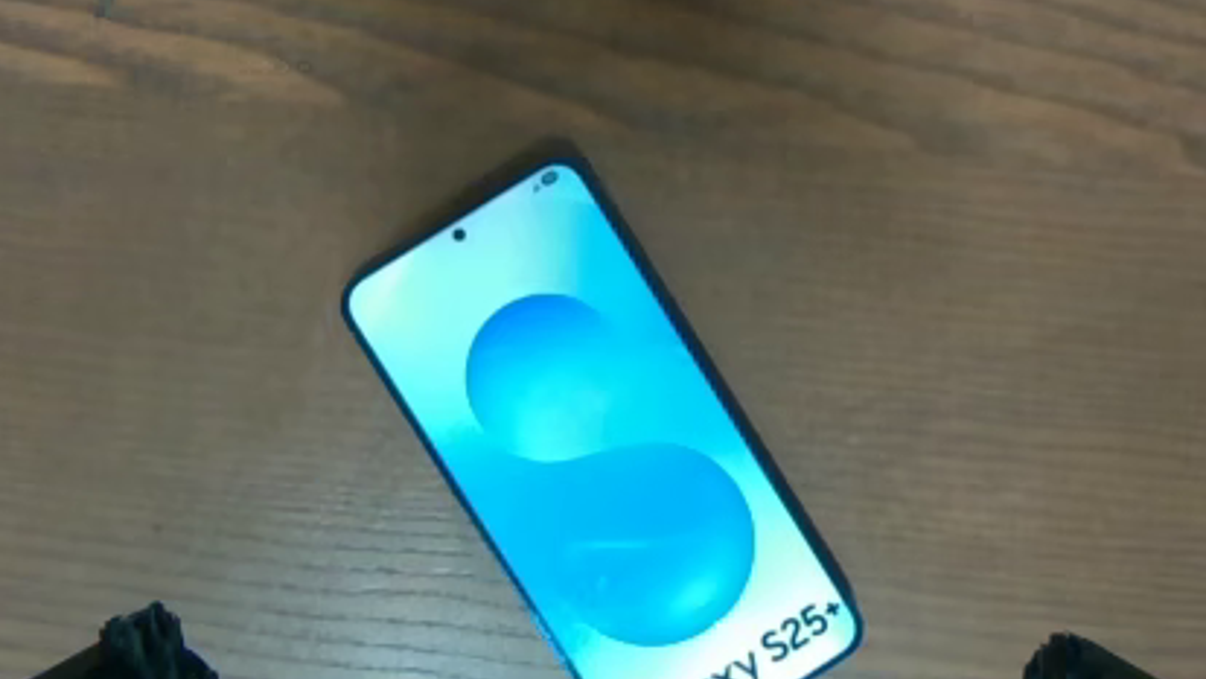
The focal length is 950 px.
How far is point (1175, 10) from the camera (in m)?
0.273
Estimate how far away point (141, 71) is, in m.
0.254
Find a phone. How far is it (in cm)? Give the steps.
Position in the image: (537, 356)
Endpoints: (483, 534), (723, 384)
Span in pixels = √((723 - 483)² + (534 - 384)²) = 283 px
Physical span ≈ 7.5 cm
Distance from the camera = focal length × physical span / span in pixels = 950 × 7.5 / 283 = 25.2 cm
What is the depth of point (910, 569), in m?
0.267
